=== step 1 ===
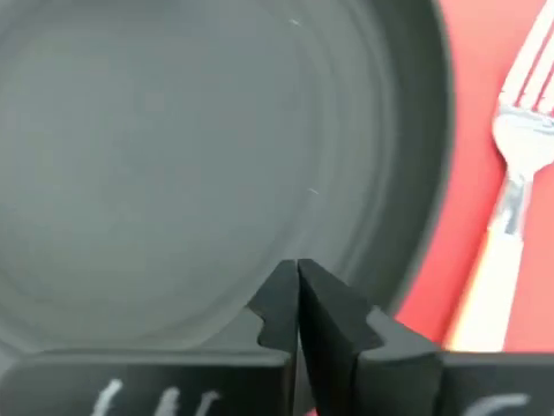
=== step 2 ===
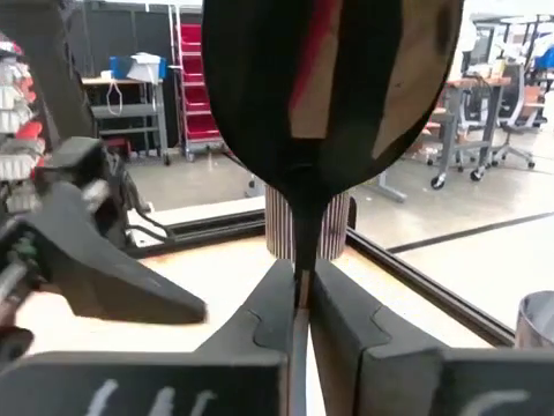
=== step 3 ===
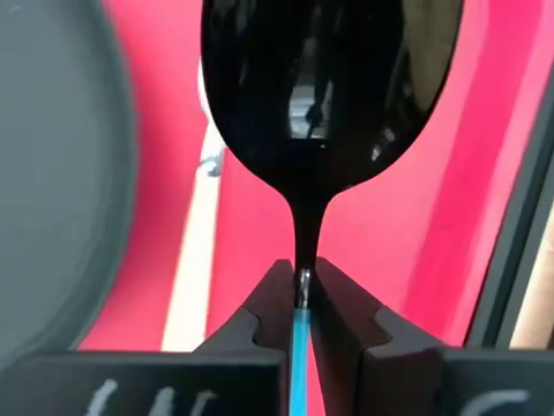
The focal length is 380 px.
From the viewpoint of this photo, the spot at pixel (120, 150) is 15 centimetres away.
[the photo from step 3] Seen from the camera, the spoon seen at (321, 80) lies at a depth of 8 centimetres.
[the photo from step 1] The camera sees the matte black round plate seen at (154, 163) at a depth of 15 centimetres.
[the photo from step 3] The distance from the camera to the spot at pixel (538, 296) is 18 centimetres.
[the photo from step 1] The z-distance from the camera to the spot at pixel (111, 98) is 16 centimetres.
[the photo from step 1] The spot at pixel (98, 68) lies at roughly 16 centimetres from the camera.
